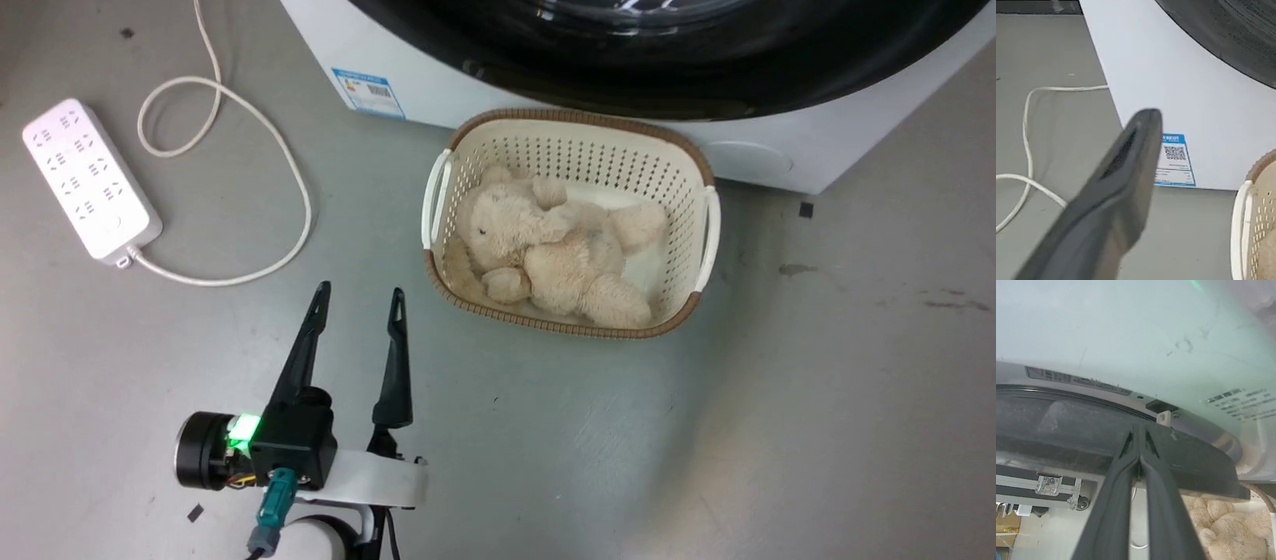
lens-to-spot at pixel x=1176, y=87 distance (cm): 49
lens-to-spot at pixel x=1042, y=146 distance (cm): 81
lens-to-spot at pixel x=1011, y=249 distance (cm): 67
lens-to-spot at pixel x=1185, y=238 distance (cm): 60
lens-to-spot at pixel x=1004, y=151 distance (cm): 83
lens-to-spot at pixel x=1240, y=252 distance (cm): 38
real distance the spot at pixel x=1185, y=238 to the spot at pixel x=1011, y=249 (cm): 25
